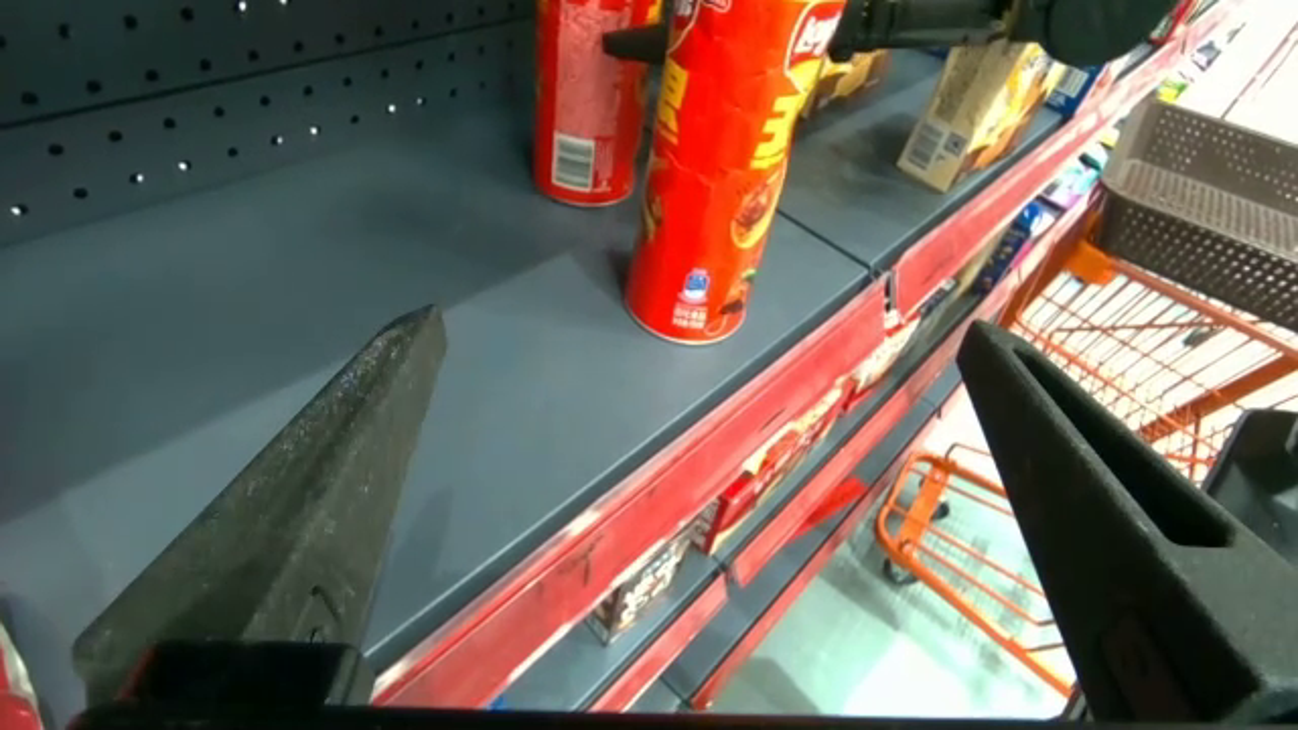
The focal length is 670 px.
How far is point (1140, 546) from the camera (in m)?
0.079
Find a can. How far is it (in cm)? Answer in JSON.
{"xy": [745, 49], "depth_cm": 23.5}
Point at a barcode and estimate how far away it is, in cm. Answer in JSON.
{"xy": [574, 151], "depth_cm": 38.3}
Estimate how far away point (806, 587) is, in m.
1.187
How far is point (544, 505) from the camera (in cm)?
26.5
